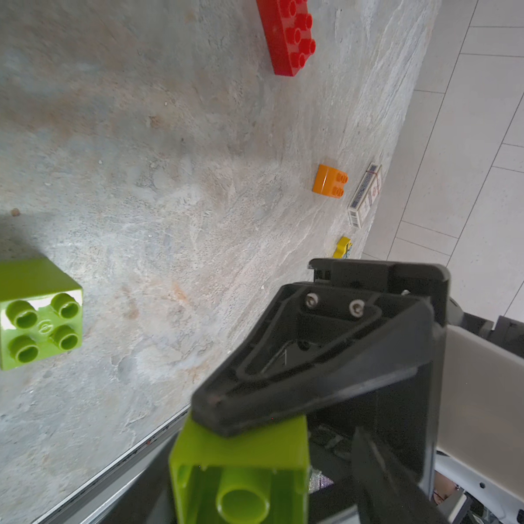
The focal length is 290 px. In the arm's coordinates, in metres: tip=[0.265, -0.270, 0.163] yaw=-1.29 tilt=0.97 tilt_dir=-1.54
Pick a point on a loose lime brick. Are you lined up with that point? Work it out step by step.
Loose lime brick: pixel (26, 312)
Going straight down, the gripper lands at: (60, 272)
Gap right in the picture ≈ -0.025 m
Gap up in the picture ≈ 0.012 m (measured in the arm's xy plane; from this camera angle, the point appears below the landing spot)
Picture right, in the arm's axes = (cos(yaw), sin(yaw)) = (cos(-1.29), sin(-1.29)) = (0.277, -0.961)
Picture up, in the arm's axes = (-sin(yaw), cos(yaw)) = (0.961, 0.277)
Move = gap right × picture right + gap up × picture up = -0.025 × (0.277, -0.961) + 0.012 × (0.961, 0.277) = (0.005, 0.027) m
Goal = tip + move = (0.265, -0.270) + (0.005, 0.027) = (0.270, -0.243) m
Distance to move = √(0.005² + 0.027²) = 0.027 m
Lined up (within 0.02 m)? 0.027 ≥ 0.02, so no
